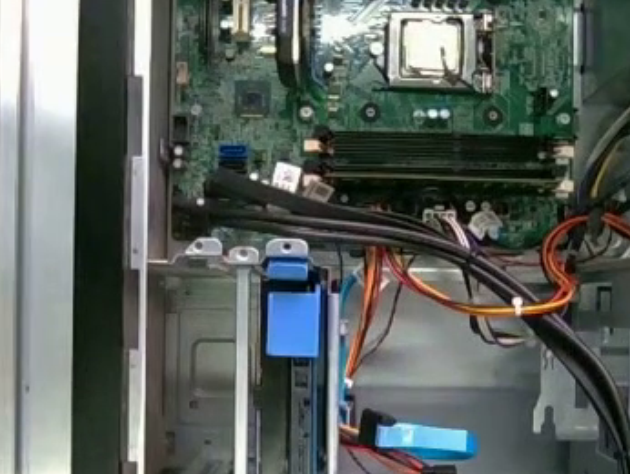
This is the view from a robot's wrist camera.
What's the as-the-crow-flies distance from the disk near (295,407) to the spot at (392,405)? Answer in inches.
Answer: ~6.3 in
What is the distance between the camera and the spot at (203,139)? Answer in inches.
Answer: ~17.4 in
What's the distance to the disk near (295,407) from the camera position? Answer in inches.
Answer: ~11.6 in
